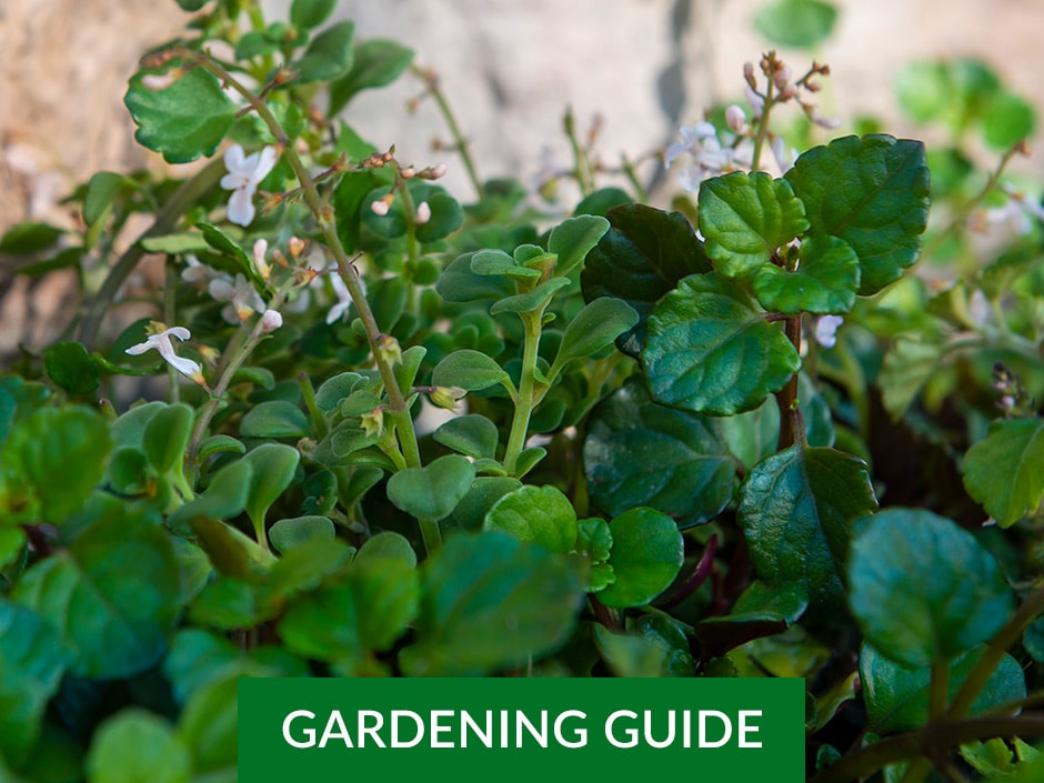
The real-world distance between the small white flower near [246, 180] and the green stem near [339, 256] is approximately 5.1 cm.
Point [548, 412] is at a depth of 32.8 cm.
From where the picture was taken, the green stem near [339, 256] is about 29.5 cm away.
